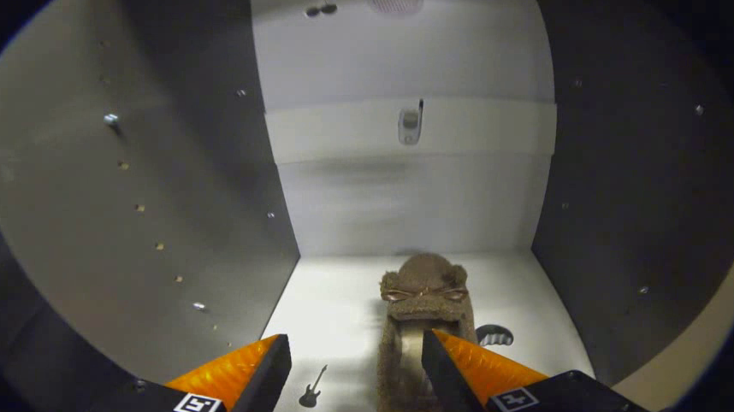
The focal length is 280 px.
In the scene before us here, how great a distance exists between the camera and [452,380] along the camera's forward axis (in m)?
0.09

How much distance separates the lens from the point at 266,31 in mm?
250

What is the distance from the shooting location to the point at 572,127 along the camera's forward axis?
23.8 cm

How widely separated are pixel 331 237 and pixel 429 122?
210 millimetres

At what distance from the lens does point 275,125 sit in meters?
0.30

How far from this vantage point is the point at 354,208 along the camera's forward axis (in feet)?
1.16

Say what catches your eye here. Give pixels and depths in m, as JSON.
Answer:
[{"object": "little fitting", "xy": [411, 125], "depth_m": 0.297}, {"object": "shoe cabinet", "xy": [350, 314], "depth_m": 0.282}, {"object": "back wall", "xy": [400, 194], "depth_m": 0.337}]

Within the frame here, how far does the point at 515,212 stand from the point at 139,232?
0.39 meters

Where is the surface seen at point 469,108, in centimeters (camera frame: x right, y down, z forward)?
(11.4, -12.6, 28.1)

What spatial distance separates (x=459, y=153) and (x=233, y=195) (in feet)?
0.81

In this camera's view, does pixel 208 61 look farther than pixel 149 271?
Yes

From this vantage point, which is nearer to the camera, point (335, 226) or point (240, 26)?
point (240, 26)

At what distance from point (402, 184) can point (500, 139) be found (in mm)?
133

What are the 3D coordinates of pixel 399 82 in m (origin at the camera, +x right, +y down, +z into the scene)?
(0.035, -0.154, 0.275)

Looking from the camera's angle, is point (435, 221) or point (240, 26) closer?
point (240, 26)

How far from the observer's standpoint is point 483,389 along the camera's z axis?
2.96 inches

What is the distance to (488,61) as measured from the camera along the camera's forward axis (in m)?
0.25

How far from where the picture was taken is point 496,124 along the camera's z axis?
0.29 meters
